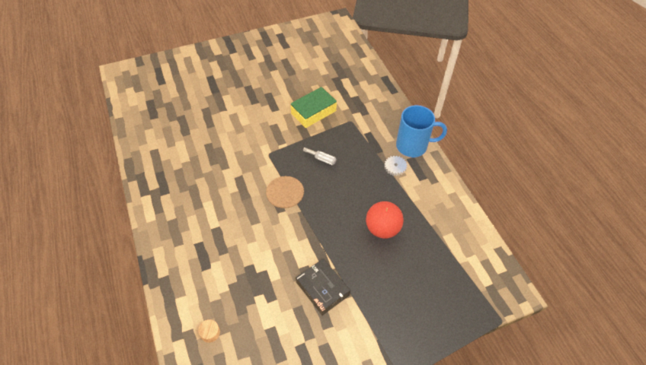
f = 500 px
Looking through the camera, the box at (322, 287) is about 1.015 meters away.
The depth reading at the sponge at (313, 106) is 1.289 meters.
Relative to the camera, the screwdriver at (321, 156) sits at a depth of 1.218 meters.
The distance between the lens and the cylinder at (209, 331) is 0.968 meters.
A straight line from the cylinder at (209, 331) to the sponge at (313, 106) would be 0.612 meters long.
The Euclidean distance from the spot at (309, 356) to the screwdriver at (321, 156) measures 0.474 meters.
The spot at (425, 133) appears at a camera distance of 1.177 meters.
